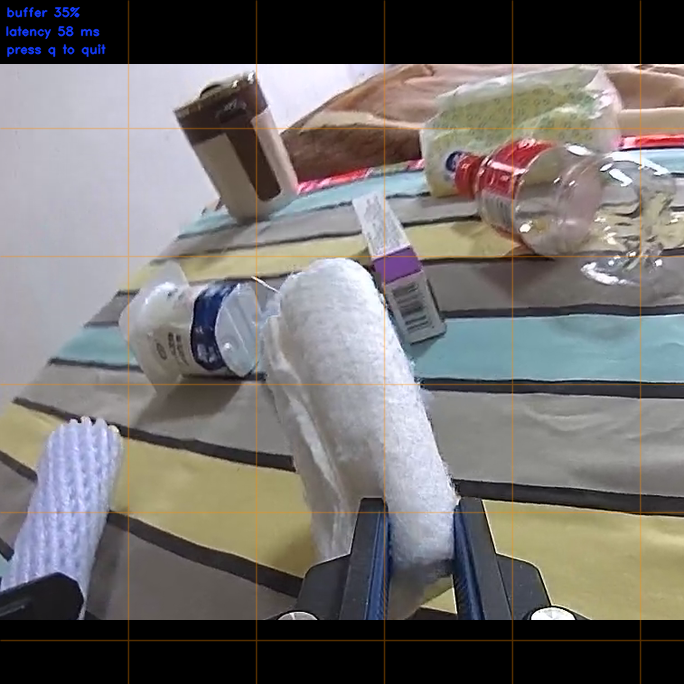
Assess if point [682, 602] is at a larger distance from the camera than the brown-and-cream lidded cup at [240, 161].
No.
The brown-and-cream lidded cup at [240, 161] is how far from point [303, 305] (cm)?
34.4cm.
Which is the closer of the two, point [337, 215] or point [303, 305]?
Point [303, 305].
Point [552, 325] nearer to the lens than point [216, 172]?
Yes.
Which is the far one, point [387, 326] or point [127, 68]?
Point [127, 68].
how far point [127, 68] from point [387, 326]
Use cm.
143.1cm.
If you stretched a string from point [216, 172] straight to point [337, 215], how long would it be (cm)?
13.5cm.
